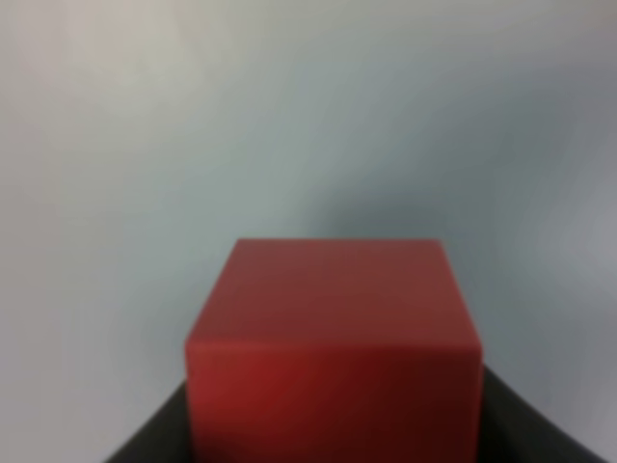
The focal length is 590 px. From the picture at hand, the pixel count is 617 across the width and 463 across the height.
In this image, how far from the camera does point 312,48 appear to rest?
0.176m

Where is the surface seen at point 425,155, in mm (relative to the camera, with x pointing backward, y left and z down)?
(-189, -37, -25)

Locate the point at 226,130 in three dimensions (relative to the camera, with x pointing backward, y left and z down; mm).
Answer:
(-180, 26, -31)

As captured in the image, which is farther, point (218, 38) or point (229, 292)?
point (218, 38)

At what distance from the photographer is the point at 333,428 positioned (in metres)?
0.088

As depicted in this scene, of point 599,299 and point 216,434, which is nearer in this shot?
point 216,434

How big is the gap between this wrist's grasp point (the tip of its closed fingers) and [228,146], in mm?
88

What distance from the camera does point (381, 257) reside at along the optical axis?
0.369 ft

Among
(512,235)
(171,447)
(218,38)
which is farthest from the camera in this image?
(512,235)

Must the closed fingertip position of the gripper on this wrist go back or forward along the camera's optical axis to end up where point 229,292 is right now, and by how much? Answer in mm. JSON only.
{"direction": "back", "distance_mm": 21}

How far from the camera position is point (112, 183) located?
0.595 feet

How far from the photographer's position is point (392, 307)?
9.4 centimetres

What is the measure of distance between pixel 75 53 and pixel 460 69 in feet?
0.375

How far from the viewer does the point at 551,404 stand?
221mm

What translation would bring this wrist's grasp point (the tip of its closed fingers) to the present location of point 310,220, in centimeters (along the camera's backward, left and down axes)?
(-7.1, 0.2, -3.4)

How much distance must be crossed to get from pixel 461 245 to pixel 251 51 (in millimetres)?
93

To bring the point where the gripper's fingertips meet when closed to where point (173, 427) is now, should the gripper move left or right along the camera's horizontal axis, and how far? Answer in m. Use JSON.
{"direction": "left", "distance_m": 0.023}

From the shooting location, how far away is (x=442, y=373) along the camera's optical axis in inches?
3.36

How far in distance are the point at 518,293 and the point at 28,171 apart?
164 mm

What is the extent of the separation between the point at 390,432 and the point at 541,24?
144 mm

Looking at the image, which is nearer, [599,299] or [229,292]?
[229,292]

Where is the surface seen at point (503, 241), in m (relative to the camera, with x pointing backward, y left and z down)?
(-0.200, -0.065, 0.003)

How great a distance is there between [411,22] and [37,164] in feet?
0.393

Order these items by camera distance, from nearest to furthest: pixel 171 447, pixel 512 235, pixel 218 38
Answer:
pixel 171 447, pixel 218 38, pixel 512 235

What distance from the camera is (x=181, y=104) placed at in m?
0.177

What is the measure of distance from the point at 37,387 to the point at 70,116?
91mm

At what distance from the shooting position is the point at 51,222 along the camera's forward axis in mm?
183
